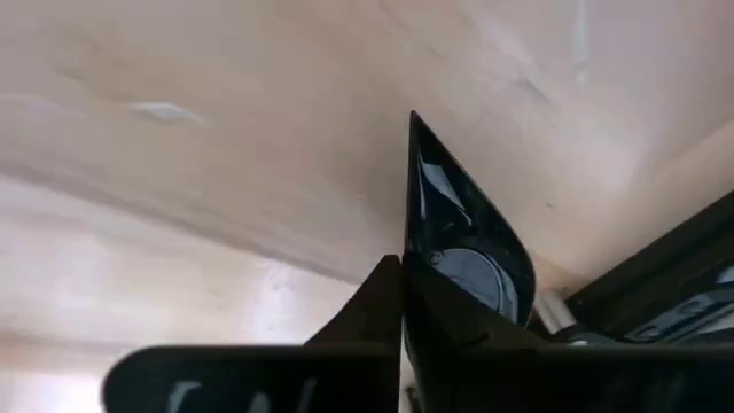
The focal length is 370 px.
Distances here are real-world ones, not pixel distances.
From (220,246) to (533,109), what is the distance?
0.310ft

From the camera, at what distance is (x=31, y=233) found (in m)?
0.092

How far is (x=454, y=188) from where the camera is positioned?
10.3 centimetres

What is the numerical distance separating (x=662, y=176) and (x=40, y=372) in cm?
22.5

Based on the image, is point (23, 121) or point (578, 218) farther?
point (578, 218)

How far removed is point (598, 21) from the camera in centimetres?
8.5

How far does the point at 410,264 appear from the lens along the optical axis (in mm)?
96

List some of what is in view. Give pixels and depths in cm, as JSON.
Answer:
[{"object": "glossy black teardrop-shaped mini plate", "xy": [460, 234], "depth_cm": 10.8}]

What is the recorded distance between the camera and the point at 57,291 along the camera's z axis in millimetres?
106

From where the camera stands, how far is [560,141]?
0.351 feet

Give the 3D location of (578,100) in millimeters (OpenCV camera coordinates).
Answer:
(56, -29, 99)

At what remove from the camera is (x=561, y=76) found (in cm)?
9.3

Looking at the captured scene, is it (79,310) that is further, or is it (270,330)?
(270,330)

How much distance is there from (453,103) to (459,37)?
0.62 inches

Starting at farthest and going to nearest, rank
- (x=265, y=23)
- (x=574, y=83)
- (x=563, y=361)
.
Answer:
(x=574, y=83), (x=265, y=23), (x=563, y=361)

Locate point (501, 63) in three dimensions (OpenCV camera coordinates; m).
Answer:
(0.031, -0.035, 0.088)

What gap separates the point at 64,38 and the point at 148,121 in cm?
1.9

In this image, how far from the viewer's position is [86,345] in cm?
12.3
